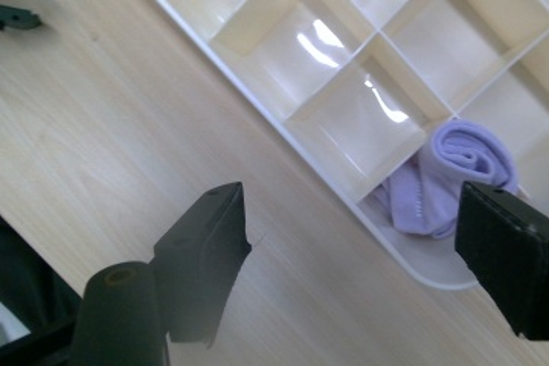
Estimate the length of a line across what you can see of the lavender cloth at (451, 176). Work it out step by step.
True span ≈ 6.8 cm
Edges: (392, 215), (502, 143)
Apparent span = √((502 - 392)² + (215 - 143)²) = 131 px
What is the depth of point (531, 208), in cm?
8.0
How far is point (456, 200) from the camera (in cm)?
17.5
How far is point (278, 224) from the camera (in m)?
0.231
